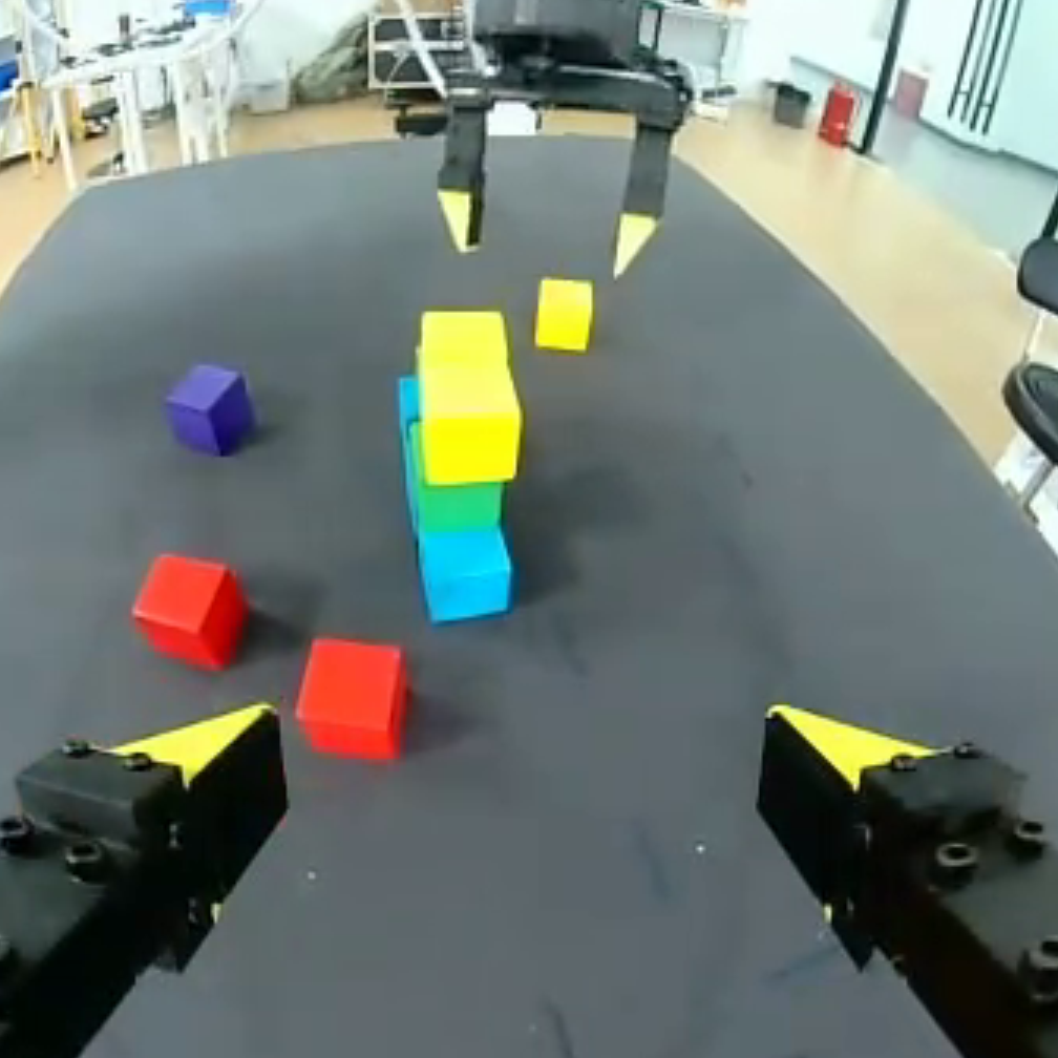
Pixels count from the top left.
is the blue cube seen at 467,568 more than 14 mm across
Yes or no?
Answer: Yes.
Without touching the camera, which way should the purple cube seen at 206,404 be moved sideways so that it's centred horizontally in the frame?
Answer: right
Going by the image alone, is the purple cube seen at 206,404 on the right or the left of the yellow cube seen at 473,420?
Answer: left
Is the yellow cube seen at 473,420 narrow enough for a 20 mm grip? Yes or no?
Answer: No.
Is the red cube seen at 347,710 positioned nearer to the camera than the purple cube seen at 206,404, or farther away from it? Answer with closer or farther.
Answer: closer
